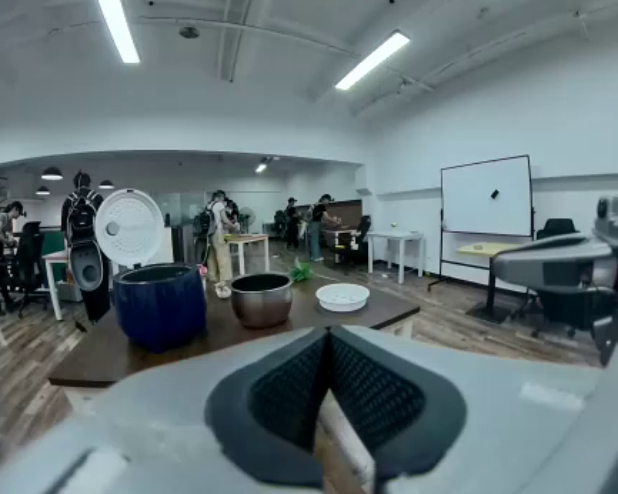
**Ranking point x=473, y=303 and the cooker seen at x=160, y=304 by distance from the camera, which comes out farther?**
point x=473, y=303

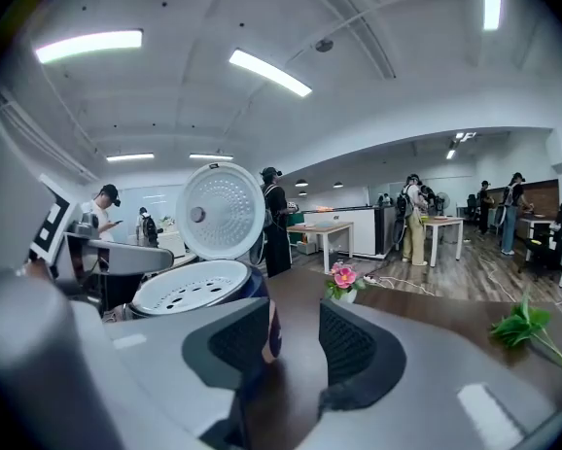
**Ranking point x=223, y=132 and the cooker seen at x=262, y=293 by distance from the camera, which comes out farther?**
point x=223, y=132

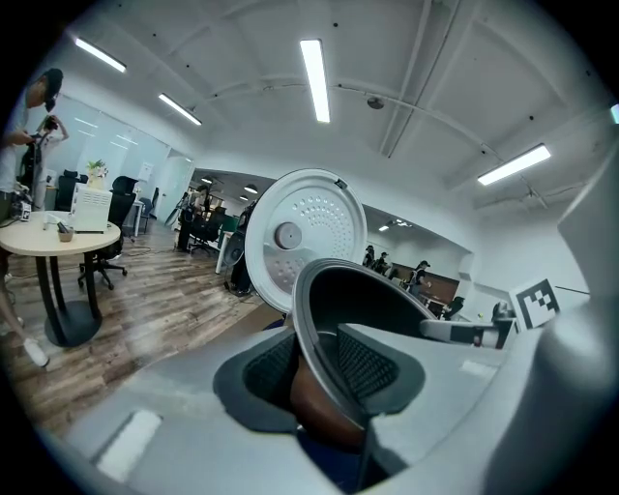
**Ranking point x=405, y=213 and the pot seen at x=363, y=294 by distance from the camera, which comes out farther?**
point x=405, y=213

